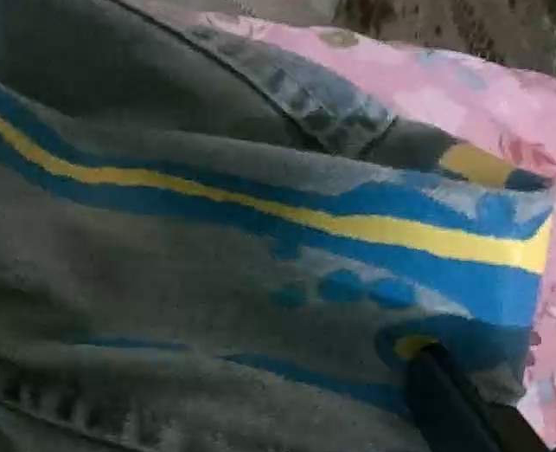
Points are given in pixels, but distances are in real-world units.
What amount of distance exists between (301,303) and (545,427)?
84 millimetres

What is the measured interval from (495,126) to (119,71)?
0.141m

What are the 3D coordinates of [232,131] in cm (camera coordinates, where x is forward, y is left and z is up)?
(11.8, 1.0, 2.1)

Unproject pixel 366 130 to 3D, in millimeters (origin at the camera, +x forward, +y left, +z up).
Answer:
(124, -21, 22)

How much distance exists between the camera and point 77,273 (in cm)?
9.8

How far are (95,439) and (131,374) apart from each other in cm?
1.5

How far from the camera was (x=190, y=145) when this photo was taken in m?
0.105

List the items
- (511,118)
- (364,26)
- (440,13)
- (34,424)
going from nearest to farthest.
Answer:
(34,424) < (511,118) < (440,13) < (364,26)

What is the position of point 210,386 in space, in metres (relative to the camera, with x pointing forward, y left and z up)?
(0.096, 0.012, -0.030)

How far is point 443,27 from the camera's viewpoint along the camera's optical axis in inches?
17.15

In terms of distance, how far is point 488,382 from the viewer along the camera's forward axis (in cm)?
10.2

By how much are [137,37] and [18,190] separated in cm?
4.2

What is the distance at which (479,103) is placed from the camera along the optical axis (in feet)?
0.639

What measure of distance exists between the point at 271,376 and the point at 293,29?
0.493 feet

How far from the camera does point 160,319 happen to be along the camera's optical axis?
100 millimetres

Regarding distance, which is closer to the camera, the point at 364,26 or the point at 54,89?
the point at 54,89

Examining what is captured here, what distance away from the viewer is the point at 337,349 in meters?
0.104

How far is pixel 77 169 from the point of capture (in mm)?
102

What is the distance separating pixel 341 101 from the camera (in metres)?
0.124

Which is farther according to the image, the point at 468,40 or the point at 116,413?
the point at 468,40

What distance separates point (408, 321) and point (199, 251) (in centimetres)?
4.5

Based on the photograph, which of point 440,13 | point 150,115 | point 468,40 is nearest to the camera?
point 150,115
